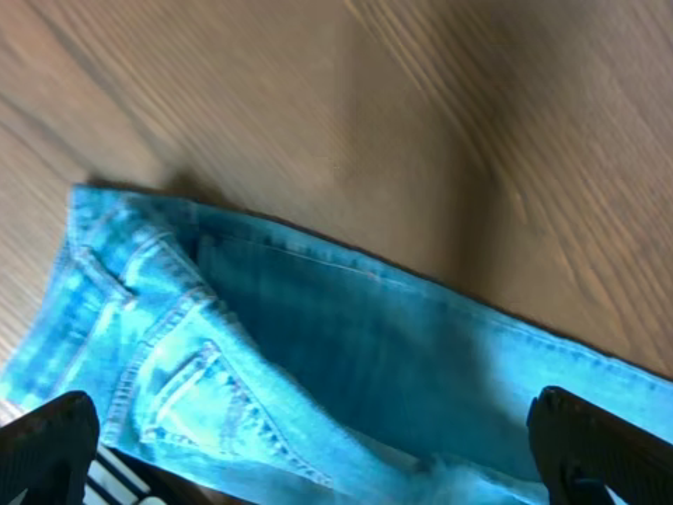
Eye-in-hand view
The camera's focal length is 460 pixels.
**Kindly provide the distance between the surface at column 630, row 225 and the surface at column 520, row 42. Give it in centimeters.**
19.3 cm

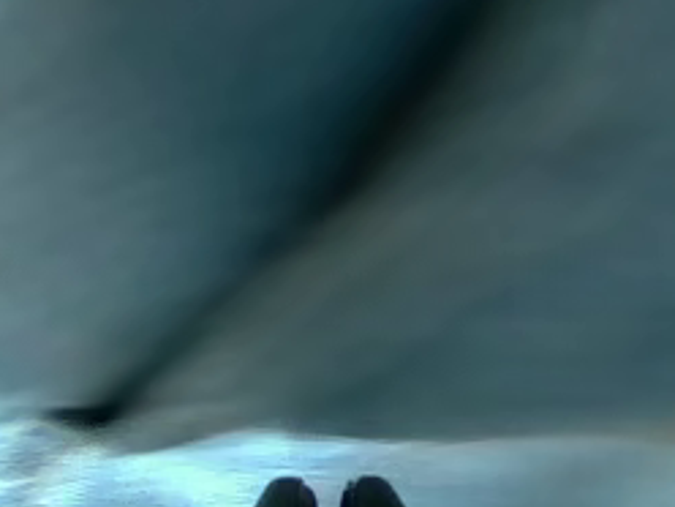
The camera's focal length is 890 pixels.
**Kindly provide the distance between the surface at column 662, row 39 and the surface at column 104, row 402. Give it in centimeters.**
9.8 cm

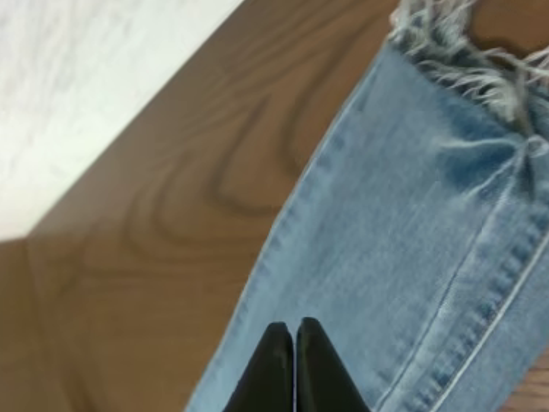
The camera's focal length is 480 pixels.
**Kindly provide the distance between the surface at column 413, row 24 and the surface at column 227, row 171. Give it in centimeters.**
17.9 cm

